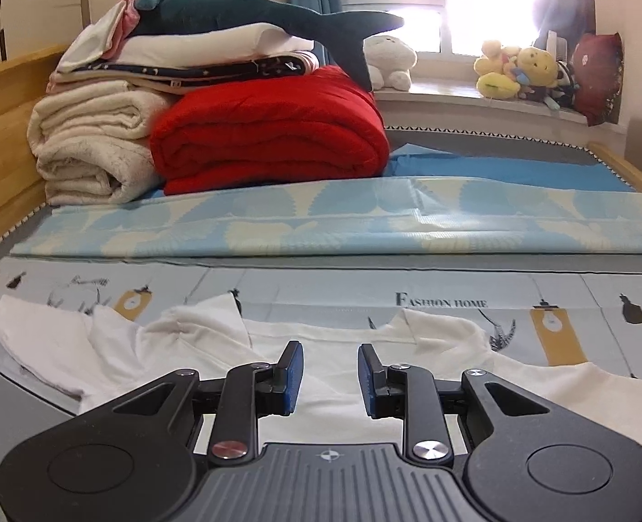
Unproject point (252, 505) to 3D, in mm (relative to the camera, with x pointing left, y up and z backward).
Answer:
(11, -38, -42)

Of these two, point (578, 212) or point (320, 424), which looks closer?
point (320, 424)

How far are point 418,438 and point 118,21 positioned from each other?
1144 mm

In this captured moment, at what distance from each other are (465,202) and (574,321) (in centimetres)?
34.1

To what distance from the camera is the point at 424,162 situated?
806 mm

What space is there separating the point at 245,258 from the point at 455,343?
1.173 feet

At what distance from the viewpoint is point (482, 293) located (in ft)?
1.400

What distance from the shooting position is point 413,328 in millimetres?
379

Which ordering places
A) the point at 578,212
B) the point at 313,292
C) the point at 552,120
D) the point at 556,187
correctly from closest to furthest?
the point at 313,292
the point at 578,212
the point at 556,187
the point at 552,120

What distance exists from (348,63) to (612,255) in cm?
74.6

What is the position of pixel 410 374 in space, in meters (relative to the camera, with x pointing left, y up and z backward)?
(-0.025, -0.032, -0.090)

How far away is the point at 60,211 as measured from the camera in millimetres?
857

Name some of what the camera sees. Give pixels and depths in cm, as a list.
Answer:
- red quilt [270, 138]: 69.3 cm
- printed sheet [425, 293]: 44.1 cm

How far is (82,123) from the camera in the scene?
0.763 meters

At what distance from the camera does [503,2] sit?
1.289 metres

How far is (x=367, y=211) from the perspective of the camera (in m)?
0.632

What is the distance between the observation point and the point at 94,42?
2.247 ft

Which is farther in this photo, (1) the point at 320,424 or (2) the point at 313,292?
(2) the point at 313,292
